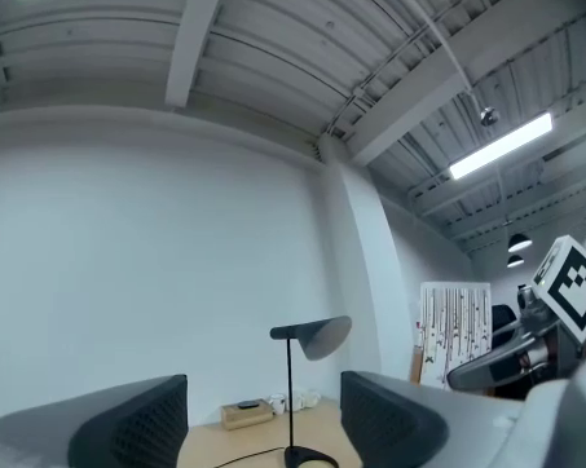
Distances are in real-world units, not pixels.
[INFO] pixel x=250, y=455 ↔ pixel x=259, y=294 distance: 765 millimetres.
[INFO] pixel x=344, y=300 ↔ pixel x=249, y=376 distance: 860 millimetres.
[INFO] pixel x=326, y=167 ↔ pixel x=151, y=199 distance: 1466 millimetres.
